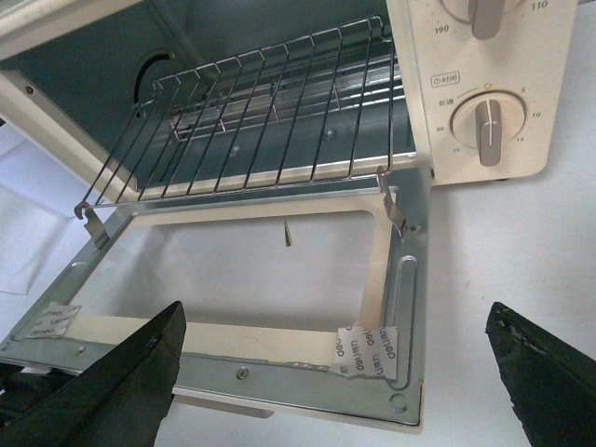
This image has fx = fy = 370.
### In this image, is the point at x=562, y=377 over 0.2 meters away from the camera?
No.

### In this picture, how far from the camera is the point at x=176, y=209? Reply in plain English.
The point at x=176, y=209 lies at roughly 0.324 meters from the camera.

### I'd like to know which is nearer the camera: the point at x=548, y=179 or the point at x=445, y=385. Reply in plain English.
In the depth comparison of the point at x=548, y=179 and the point at x=445, y=385, the closer one is the point at x=445, y=385.

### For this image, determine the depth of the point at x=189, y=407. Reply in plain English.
The distance from the camera to the point at x=189, y=407 is 0.256 meters.

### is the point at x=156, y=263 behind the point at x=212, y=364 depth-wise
Yes.

